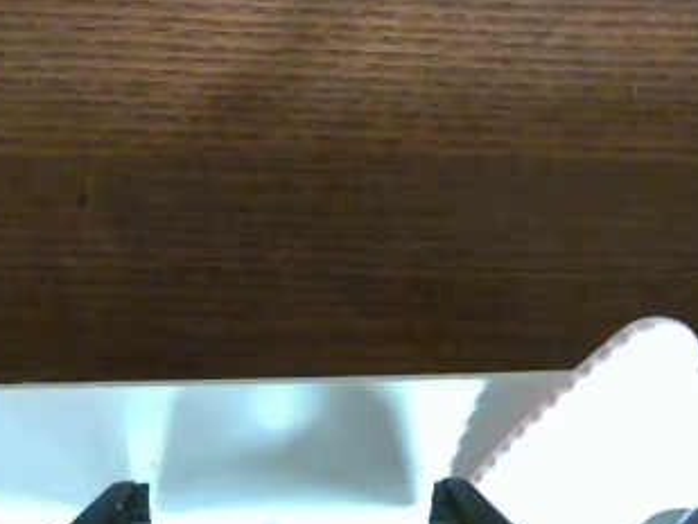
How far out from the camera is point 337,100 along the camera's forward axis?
14.6cm

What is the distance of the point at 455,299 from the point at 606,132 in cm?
4.5

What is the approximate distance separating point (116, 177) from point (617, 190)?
101 millimetres

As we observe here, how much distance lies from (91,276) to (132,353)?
0.69 inches

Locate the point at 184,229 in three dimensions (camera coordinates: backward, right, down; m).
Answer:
(-0.146, -0.033, -0.007)

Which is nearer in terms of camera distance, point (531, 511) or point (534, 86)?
point (531, 511)

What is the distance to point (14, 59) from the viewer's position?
0.139m

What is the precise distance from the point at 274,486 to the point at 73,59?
0.092m

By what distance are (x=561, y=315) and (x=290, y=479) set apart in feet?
0.251

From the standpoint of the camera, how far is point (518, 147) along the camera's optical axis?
0.492 feet

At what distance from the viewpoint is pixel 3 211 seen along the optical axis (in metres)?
0.142

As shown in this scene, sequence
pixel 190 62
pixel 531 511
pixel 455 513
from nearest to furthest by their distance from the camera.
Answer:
pixel 455 513, pixel 531 511, pixel 190 62

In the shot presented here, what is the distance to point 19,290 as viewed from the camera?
5.66 inches

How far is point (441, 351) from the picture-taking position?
153 millimetres

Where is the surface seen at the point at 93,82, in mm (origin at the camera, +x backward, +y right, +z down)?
(-141, -50, -35)

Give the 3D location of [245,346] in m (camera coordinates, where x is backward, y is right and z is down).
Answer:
(-0.149, -0.021, 0.017)

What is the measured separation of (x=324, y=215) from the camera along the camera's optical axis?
0.485 feet

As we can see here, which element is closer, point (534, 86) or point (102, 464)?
point (102, 464)

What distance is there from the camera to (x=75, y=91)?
0.141 metres

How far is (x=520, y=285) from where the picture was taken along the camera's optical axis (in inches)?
6.01

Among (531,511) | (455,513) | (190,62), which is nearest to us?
(455,513)

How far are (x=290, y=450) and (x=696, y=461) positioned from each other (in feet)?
0.190

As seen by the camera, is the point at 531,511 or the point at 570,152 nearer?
the point at 531,511
